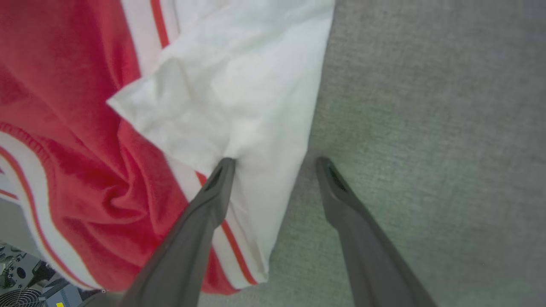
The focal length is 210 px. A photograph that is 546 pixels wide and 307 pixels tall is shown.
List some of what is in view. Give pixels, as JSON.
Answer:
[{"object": "round fan grille", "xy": [19, 296]}]

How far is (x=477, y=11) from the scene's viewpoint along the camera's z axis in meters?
0.070
